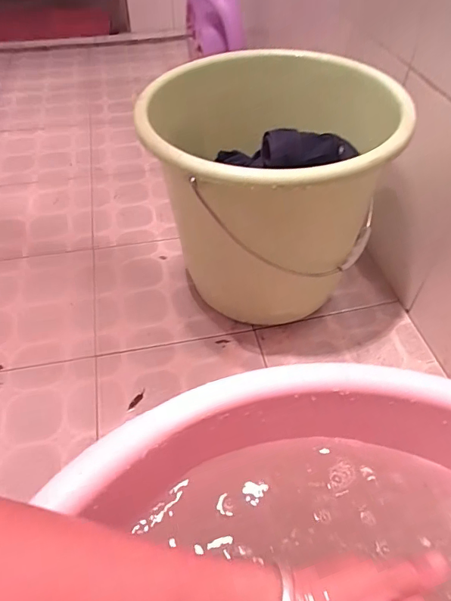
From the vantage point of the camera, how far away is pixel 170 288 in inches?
29.20

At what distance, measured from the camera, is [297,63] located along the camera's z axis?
0.60m

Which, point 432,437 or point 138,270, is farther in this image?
point 138,270

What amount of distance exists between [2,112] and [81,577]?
119.2 cm

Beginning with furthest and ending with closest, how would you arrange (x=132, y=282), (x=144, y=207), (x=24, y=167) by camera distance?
(x=24, y=167)
(x=144, y=207)
(x=132, y=282)

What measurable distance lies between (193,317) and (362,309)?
0.27 metres

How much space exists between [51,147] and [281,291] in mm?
750

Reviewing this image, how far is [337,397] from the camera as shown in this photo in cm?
38.3

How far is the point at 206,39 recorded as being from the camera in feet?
3.51

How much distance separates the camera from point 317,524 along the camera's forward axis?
1.234ft

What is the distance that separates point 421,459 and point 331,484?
0.290 feet

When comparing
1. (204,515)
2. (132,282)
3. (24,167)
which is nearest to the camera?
(204,515)

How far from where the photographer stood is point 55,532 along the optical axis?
0.796 ft

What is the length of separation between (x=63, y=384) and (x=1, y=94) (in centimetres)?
95.2

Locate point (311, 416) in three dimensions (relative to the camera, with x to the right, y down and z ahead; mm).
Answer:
(78, 106, 397)

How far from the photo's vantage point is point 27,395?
1.986 ft

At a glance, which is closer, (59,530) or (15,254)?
(59,530)

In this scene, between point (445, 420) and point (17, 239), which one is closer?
point (445, 420)

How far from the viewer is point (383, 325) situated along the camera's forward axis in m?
0.67

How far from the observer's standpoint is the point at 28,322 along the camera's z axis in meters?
0.69

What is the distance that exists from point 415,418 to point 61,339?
0.51 metres

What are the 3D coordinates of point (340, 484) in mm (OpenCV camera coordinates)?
(103, 165, 393)

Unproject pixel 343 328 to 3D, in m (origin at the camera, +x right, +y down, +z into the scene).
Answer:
(0.183, 0.043, 0.676)
